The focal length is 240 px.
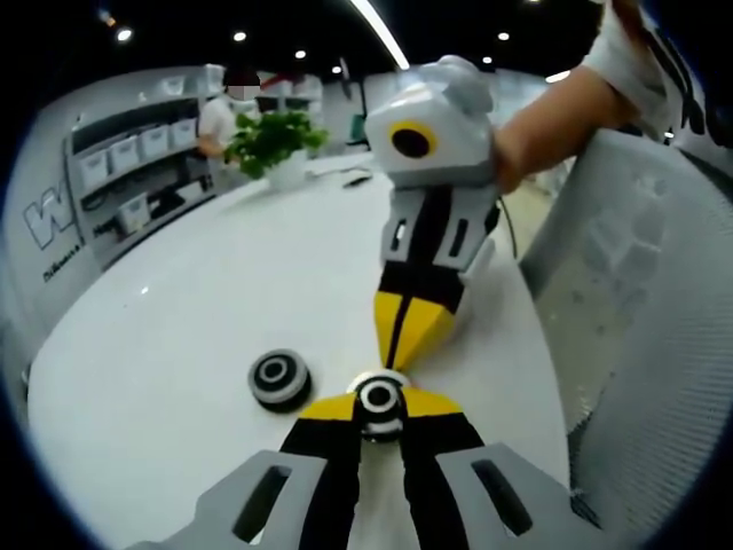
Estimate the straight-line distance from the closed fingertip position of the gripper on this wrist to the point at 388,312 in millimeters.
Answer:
56

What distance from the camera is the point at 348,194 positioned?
0.571m

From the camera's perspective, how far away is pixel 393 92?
3943mm

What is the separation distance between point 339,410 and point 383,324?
2.80 inches

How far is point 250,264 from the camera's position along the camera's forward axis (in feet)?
1.033

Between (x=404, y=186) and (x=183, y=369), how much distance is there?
0.246 metres

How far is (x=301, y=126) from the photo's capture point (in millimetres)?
637

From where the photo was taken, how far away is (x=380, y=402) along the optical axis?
0.119m

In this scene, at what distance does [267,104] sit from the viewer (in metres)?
2.551

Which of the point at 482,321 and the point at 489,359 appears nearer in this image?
the point at 489,359

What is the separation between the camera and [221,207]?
74.0cm

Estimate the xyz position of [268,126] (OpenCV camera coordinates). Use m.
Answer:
(-0.329, -0.487, 0.596)

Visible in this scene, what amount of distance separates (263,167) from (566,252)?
811 millimetres

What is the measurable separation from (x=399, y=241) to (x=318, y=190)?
57.0cm

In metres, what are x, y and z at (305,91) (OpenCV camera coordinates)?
(-1.156, -3.223, 3.049)

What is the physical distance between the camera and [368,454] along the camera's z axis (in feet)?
0.357

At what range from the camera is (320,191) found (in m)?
0.644

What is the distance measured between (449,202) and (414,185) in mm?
28

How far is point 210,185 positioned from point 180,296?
103.82 inches

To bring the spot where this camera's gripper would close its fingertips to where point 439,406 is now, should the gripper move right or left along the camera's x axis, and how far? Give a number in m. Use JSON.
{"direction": "right", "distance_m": 0.024}

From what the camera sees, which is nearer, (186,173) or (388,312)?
(388,312)

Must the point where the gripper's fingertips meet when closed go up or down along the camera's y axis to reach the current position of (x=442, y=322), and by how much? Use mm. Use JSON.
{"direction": "up", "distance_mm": 35}

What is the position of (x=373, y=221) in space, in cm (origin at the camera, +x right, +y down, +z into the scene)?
(0.0, -9.8, 38.4)

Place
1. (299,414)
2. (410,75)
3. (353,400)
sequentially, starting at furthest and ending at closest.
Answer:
(410,75) > (299,414) > (353,400)

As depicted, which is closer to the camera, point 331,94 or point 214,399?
point 214,399

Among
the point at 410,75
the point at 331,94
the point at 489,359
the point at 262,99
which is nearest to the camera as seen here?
the point at 489,359

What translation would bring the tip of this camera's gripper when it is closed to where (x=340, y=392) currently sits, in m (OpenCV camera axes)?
(-0.025, 0.013, 0.029)
